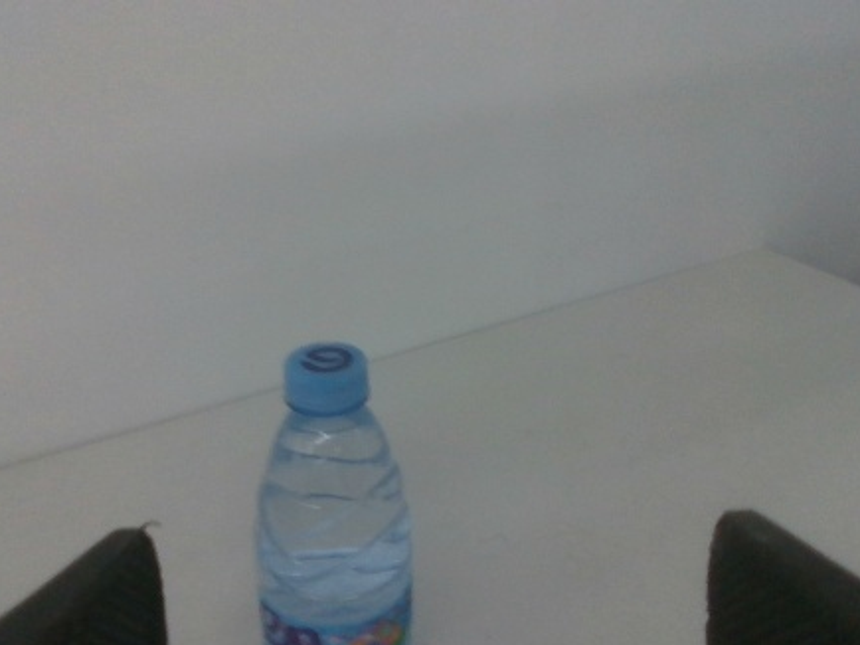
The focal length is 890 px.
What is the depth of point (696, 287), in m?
0.752
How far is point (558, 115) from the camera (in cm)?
66.8
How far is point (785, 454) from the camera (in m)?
0.547
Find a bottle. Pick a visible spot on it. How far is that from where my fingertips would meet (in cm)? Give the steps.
Where the fingertips would meet: pixel (436, 590), depth ≈ 11.9 cm
Bottle: pixel (337, 537), depth ≈ 33.2 cm
Forward = object depth − fingertip depth = 33.2 − 11.9 = 21.3 cm
Right of the fingertips ≈ -3.0 cm
Down from the fingertips ≈ 3.5 cm
Straight-line distance = √(forward² + right² + down²) = √(21.3² + (-3.0)² + 3.5²) = 21.8 cm
